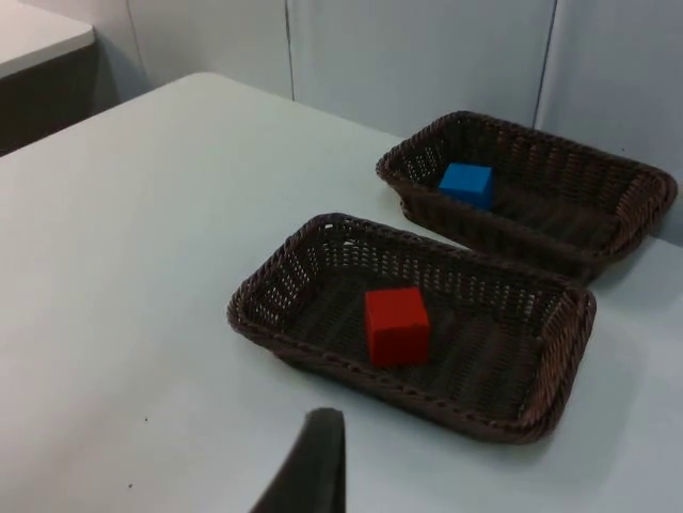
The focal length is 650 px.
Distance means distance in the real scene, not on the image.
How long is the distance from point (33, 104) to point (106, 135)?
0.544 meters

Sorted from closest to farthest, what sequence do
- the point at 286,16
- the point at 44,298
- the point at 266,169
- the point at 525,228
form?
the point at 525,228 → the point at 44,298 → the point at 266,169 → the point at 286,16

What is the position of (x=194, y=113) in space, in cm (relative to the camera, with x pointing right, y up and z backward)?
(-22.6, 25.1, -101.6)

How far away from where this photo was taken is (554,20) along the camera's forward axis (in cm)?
71.3

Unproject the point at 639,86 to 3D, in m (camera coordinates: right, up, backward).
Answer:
(0.316, 0.200, -0.693)

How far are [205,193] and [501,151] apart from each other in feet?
1.238

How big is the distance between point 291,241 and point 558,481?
1.059 ft

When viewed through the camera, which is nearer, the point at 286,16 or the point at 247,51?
the point at 286,16

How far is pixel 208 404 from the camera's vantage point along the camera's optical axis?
0.571 metres

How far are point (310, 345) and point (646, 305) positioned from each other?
35.1 centimetres

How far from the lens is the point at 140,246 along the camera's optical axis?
75.4 centimetres

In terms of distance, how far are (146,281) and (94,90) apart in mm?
861

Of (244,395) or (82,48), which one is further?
(82,48)

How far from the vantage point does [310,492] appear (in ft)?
0.267

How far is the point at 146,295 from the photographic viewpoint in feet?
2.253

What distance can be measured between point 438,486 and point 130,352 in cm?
31.3

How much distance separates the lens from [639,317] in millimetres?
639

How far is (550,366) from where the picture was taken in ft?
1.791

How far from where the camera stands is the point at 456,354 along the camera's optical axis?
589 mm

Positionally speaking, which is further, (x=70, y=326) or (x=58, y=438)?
(x=70, y=326)

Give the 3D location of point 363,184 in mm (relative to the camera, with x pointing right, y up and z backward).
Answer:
(30, 118, -846)

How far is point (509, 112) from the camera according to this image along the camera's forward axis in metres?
0.806

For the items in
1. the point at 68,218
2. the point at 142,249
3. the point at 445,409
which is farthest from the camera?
the point at 68,218
